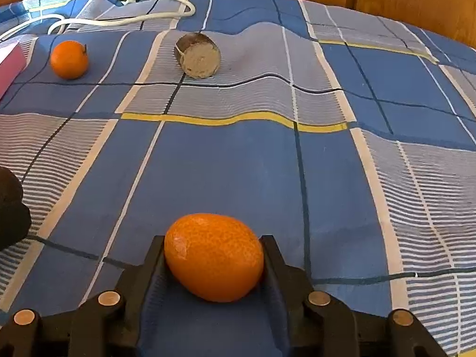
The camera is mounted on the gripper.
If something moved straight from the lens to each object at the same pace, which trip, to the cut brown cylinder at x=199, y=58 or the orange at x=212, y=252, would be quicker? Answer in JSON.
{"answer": "the orange"}
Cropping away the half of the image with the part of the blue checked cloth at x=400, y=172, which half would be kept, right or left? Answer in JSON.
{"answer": "left"}
